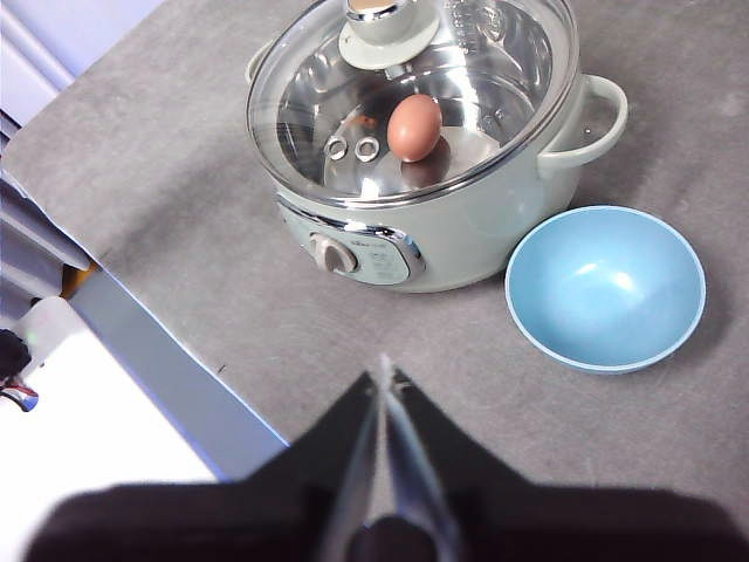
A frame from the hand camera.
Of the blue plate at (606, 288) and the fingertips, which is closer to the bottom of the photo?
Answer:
The fingertips are nearer the bottom of the photo than the blue plate at (606, 288).
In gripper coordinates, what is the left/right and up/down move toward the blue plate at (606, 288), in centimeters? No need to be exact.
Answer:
In the gripper frame, pointing the fingers straight at the blue plate at (606, 288) calls for a shift of 16 centimeters to the right and 7 centimeters down.
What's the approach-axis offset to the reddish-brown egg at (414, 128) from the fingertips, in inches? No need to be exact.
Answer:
About 12 inches, forward only.
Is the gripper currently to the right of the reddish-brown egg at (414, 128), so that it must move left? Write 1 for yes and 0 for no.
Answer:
0
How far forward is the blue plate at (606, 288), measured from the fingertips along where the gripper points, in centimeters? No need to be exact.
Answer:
Close to 24 centimeters.
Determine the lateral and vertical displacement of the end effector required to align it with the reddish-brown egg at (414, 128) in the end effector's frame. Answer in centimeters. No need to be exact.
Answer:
The sideways and vertical offset from the gripper's axis to the reddish-brown egg at (414, 128) is 3 centimeters to the right and 3 centimeters up.
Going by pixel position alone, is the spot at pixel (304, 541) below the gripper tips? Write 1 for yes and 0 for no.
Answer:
1.
